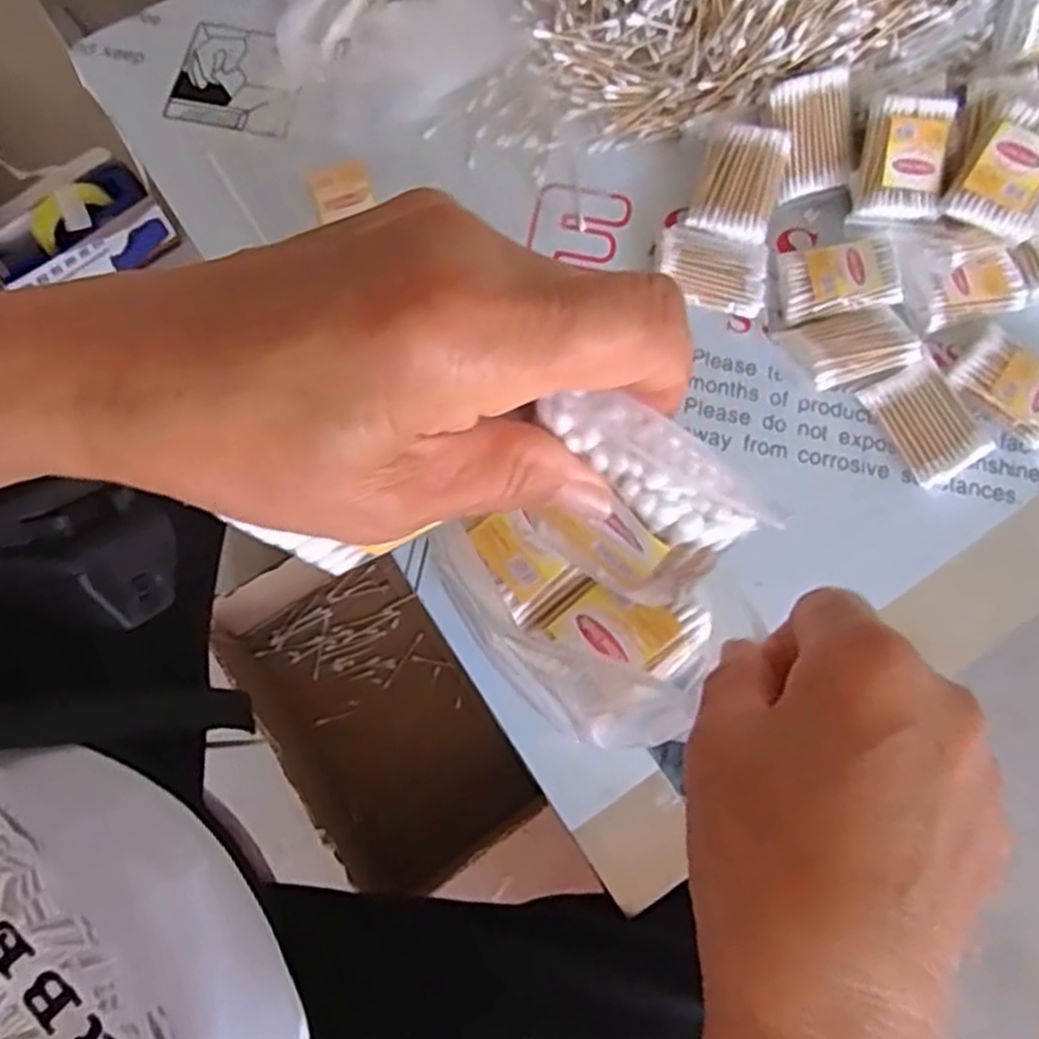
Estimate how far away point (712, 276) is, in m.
0.53
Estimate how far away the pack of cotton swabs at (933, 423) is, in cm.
50.9
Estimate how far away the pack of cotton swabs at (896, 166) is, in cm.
51.7
